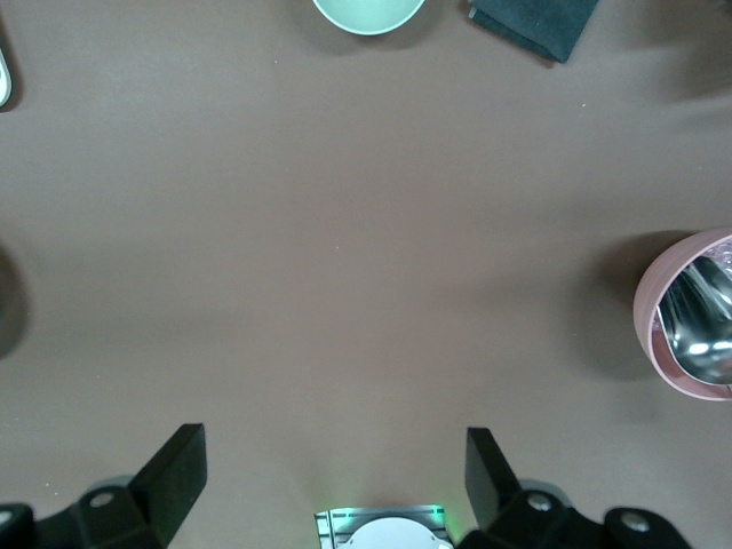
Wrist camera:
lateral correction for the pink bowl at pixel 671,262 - Right
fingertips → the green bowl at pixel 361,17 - 41.7 cm
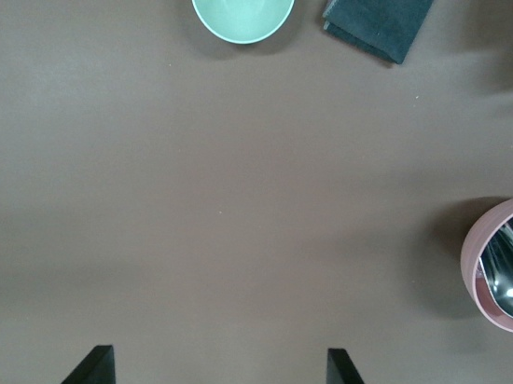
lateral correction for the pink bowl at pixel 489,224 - Right
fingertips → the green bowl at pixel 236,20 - 42.6 cm
